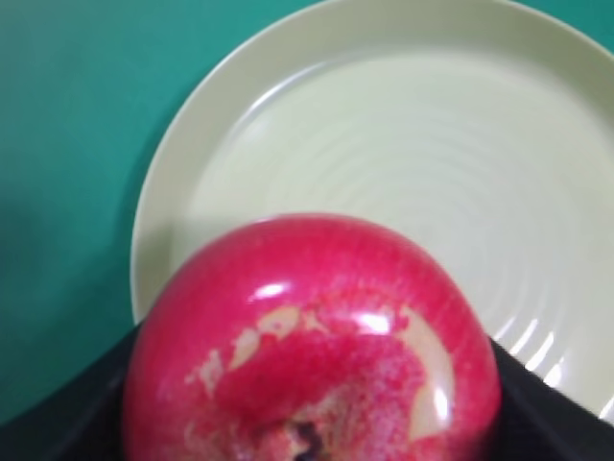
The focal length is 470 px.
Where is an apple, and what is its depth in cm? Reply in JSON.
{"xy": [312, 338], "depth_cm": 7.6}
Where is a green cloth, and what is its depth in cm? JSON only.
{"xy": [97, 74], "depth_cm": 17.5}
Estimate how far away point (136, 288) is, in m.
0.141
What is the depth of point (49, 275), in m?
0.159
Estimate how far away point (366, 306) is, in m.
0.077
